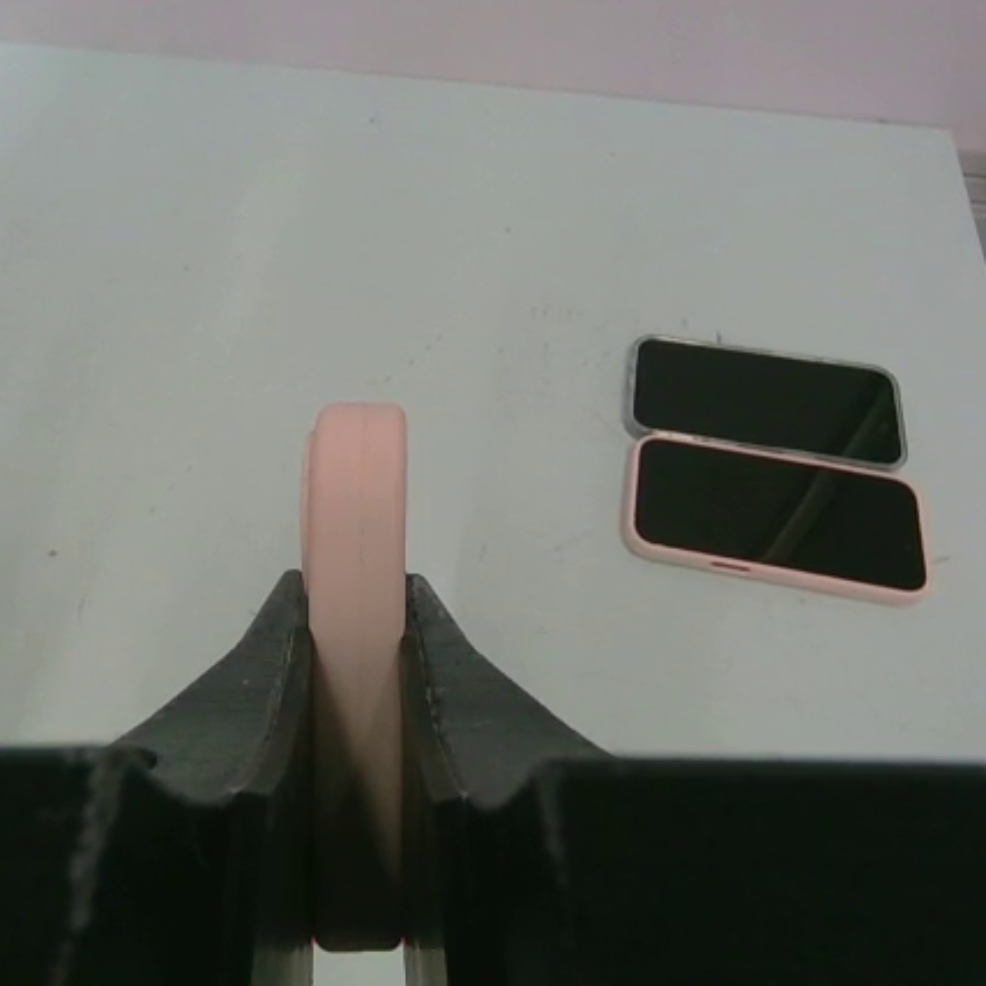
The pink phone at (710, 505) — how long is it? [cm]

approx. 15.1 cm

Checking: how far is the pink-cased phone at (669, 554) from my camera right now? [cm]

approx. 46.0 cm

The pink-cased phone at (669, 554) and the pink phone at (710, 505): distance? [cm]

approx. 3.8 cm

